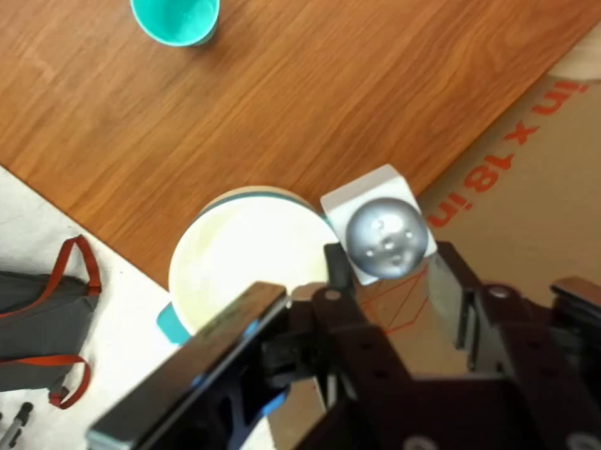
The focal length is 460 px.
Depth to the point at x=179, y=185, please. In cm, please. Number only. 35.4
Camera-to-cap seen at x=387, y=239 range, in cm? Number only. 15.8
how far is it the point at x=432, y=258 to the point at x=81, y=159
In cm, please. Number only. 28.2
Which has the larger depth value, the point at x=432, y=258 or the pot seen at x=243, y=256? pot seen at x=243, y=256
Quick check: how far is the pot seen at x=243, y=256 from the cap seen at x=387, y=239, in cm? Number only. 19.3
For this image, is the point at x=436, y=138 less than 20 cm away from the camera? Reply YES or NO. NO.
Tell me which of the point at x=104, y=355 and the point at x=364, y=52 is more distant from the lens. point at x=104, y=355
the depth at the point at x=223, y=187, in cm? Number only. 35.8
